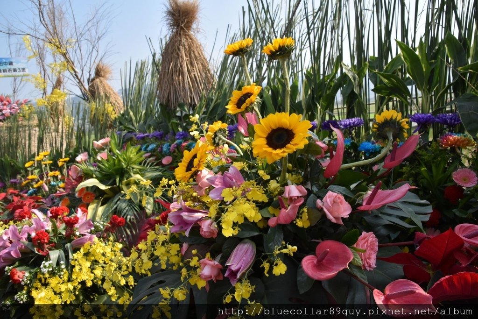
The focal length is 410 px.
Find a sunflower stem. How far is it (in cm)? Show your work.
Location: (286, 84)
Endpoints: (284, 58), (288, 113)
Apparent span = sqrt((288 - 284)^2 + (113 - 58)^2) = 55 px
Real span: about 14.4 cm
Distance = focal length * real span / apparent span = 410 * 14.4 / 55 = 107.3 cm
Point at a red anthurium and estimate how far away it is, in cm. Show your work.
Location: (403, 298)
Endpoints: (373, 297), (431, 300)
Apparent span = sqrt((431 - 373)^2 + (300 - 297)^2) = 58 px
Real span: about 11.3 cm
Distance = focal length * real span / apparent span = 410 * 11.3 / 58 = 79.9 cm
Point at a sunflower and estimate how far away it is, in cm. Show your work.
Location: (279, 136)
Endpoints: (252, 149), (309, 121)
Apparent span = sqrt((309 - 252)^2 + (149 - 121)^2) = 64 px
Real span: about 14.1 cm
Distance = focal length * real span / apparent span = 410 * 14.1 / 64 = 90.3 cm
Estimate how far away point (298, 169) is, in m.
1.110
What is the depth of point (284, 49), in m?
1.135
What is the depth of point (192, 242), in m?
1.008
